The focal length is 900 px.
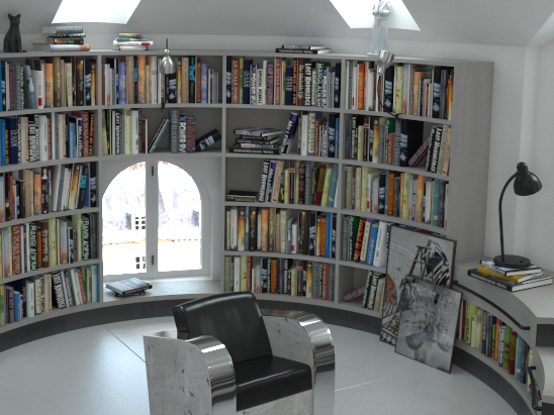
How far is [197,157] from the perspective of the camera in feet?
23.5

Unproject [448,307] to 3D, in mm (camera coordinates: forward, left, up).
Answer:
(6084, -1150, -667)

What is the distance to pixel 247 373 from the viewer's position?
4.97 meters

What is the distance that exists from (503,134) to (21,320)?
3.59 meters

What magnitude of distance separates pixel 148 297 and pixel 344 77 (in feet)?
7.41

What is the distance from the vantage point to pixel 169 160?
23.7 ft

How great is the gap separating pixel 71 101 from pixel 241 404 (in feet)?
8.92

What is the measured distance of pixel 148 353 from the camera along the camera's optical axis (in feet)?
16.9

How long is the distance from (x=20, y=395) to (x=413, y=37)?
3616 millimetres

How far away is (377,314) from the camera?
671 cm

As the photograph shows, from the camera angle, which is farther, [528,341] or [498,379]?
[498,379]

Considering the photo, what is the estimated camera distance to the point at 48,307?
259 inches

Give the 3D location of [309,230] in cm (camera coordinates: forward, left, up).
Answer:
(689, -25, -17)

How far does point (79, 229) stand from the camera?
6.64 metres

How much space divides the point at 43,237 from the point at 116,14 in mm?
1727

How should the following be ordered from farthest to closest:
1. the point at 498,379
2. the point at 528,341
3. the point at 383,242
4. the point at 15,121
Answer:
the point at 383,242
the point at 15,121
the point at 498,379
the point at 528,341

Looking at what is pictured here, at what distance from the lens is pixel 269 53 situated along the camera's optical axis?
6634mm

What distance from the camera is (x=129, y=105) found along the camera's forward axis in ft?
21.6

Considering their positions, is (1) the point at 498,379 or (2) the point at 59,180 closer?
(1) the point at 498,379

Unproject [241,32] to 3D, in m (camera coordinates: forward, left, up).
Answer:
(6.93, 0.28, 1.37)

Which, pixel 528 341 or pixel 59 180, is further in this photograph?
pixel 59 180

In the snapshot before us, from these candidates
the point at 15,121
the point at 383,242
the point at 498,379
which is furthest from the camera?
the point at 383,242

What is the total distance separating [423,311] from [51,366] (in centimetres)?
254
